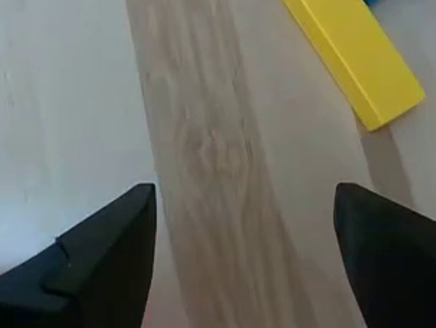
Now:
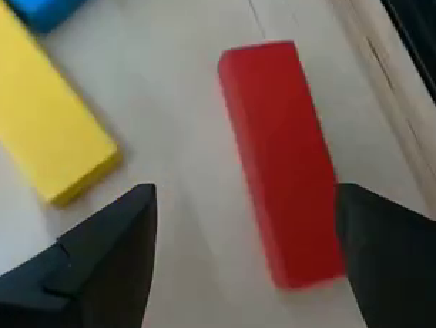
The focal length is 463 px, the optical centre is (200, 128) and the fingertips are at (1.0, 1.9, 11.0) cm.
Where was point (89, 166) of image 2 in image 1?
[410, 106]
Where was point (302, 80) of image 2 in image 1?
out of view
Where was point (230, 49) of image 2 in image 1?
out of view
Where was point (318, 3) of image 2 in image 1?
out of view
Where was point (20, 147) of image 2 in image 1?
[367, 87]
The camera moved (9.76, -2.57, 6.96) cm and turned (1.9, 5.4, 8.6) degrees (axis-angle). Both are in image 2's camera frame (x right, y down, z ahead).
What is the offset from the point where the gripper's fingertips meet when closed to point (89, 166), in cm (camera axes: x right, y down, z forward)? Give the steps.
In image 1: (410, 106)
Lens distortion: small
With the camera's turn undone = (410, 106) rotated by (-1.9, -5.4, -8.6) degrees = (355, 95)
Shift in x = 355 - 89 = 266 px
Pixels from centre = 355 - 200 = 155 px
Depth = (focal length · move right - pixels from centre · move ahead) / shift = (463 · 9.76 - 155 · 6.96) / 266 = (4518.88 - 1078.8) / 266 = 3440.08 / 266 = 12.9 cm
Right of the camera = (x - centre x) · depth / focal length = (89 - 200) · 12.9 / 463 = -3.1 cm
Down from the camera = (y - centre y) · depth / focal length = (166 - 128) · 12.9 / 463 = 1.1 cm
Offset = (right, down, depth) - fingertips = (-3.1, 1.1, 12.9) - (1.0, 1.9, 11.0) = (-4.1, -0.8, 1.9) cm
Would closing now pinch that exact spot? no
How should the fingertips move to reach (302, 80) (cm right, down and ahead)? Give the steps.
In image 1: out of view, so can't triangulate
Depth by eye ≈ 14.6 cm
Right of the camera = (x - centre x) · depth / focal length = (302 - 200) · 14.6 / 463 = 3.2 cm
Down from the camera = (y - centre y) · depth / focal length = (80 - 128) · 14.6 / 463 = -1.5 cm
Offset = (right, down, depth) - fingertips = (3.2, -1.5, 14.6) - (1.0, 1.9, 11.0) = (2.2, -3.4, 3.6) cm
Would closing now pinch that exact spot? no
